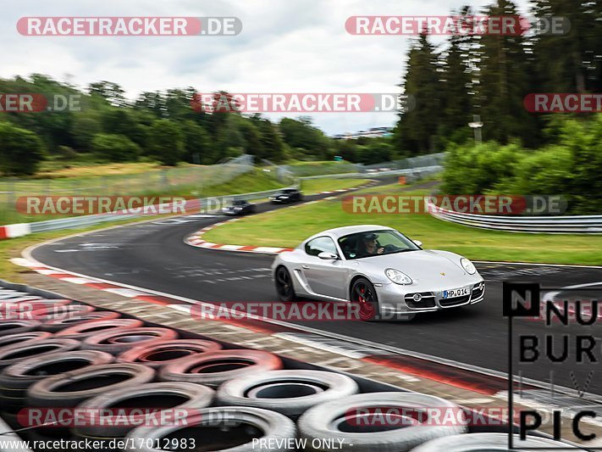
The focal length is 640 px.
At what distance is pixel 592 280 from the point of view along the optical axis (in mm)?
10890

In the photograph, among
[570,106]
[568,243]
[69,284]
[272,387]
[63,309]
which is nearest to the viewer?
[272,387]

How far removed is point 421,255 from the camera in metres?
8.78

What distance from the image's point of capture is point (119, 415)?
3.88 metres

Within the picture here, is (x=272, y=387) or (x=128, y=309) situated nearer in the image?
(x=272, y=387)

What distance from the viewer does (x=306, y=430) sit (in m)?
3.54

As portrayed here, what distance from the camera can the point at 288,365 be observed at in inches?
204

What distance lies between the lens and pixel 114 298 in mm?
11056

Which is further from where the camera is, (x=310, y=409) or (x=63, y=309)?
(x=63, y=309)

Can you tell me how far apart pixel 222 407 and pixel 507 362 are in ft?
10.5

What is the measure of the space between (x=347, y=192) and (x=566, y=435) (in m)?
49.4

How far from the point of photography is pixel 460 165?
3273 centimetres

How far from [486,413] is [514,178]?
1033 inches

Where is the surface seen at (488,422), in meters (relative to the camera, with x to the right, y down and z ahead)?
(1.05, 1.10, 3.62)

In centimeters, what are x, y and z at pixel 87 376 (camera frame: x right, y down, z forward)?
(-163, 115, 491)

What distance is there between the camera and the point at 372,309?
8340mm

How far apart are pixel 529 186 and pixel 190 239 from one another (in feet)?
45.9

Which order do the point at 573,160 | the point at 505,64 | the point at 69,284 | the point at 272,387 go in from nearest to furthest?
the point at 272,387 < the point at 69,284 < the point at 573,160 < the point at 505,64

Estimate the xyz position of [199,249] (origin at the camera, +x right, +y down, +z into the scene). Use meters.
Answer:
(-3.26, 0.76, 20.61)

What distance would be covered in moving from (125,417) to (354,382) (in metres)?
1.61

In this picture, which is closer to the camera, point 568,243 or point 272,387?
point 272,387

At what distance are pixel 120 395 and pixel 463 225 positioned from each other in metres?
24.8

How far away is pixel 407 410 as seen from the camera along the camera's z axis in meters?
3.93
